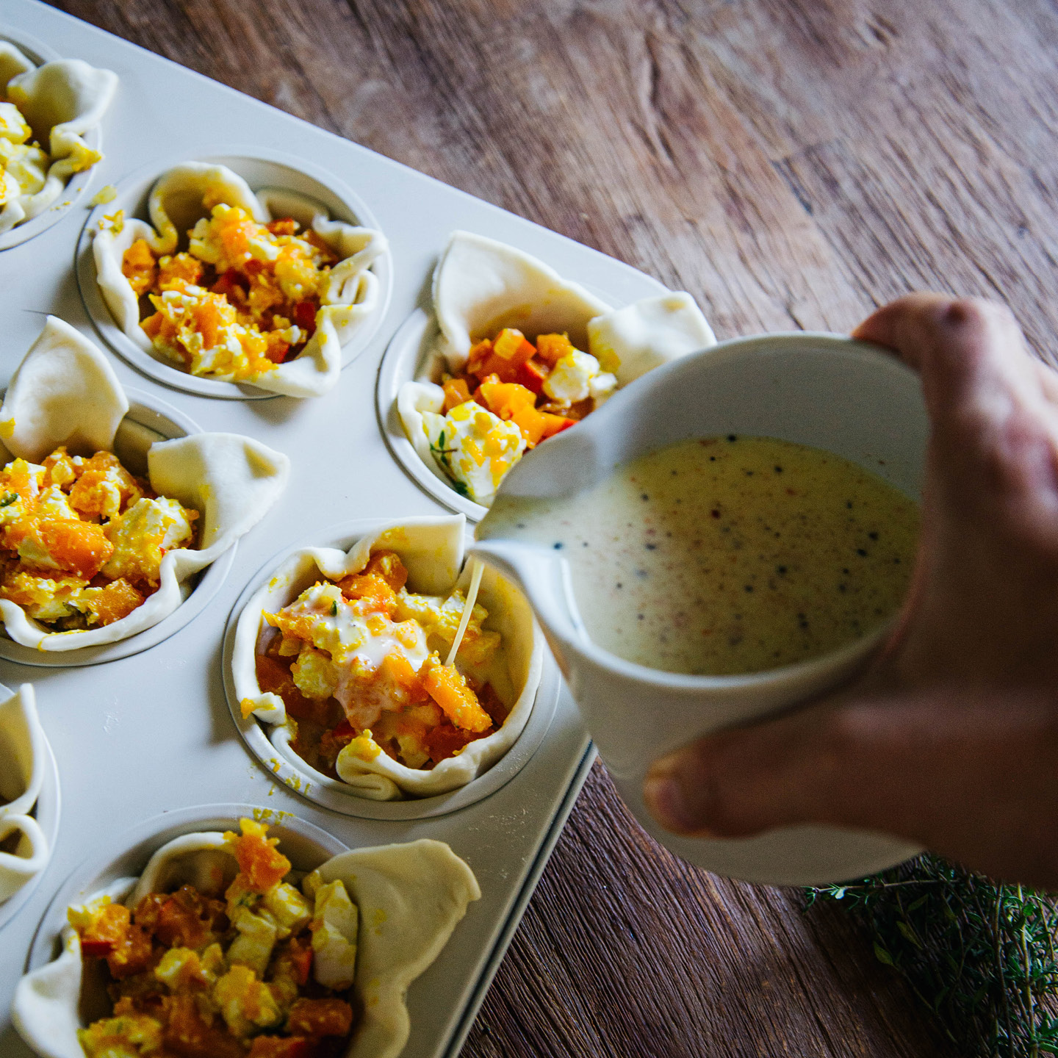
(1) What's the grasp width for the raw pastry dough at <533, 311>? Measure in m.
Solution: 0.077 metres
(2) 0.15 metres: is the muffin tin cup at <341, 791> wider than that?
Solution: no
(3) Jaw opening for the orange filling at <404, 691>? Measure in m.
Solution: 0.054 metres
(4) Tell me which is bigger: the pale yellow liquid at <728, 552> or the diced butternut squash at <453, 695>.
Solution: the pale yellow liquid
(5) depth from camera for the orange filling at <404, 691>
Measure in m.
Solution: 0.293 metres
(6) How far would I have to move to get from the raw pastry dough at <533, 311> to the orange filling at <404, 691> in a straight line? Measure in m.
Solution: 0.110 metres
